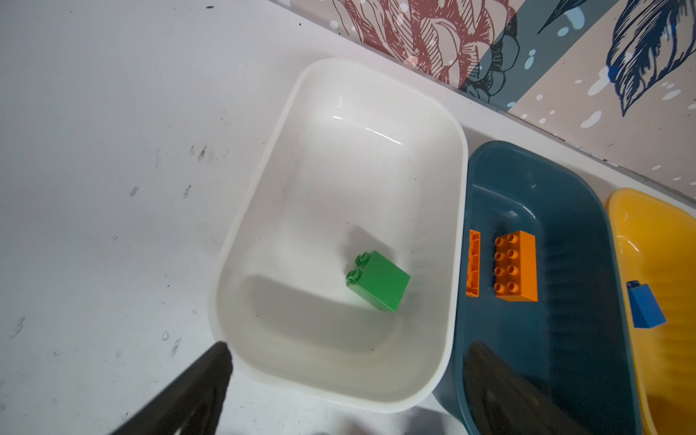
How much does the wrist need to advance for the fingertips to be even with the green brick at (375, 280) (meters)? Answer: About 0.094 m along the axis.
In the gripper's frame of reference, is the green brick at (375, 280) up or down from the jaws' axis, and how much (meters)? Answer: Shift 0.048 m down.
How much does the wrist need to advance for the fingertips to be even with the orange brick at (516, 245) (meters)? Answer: About 0.148 m along the axis.
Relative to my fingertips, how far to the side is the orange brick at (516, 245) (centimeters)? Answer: About 17.8 cm to the right, I think.
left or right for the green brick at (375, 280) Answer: From what I can see, right.
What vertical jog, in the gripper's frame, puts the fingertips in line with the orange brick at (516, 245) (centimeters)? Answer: Move 5.4 cm down.
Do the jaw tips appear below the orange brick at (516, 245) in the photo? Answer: Yes.
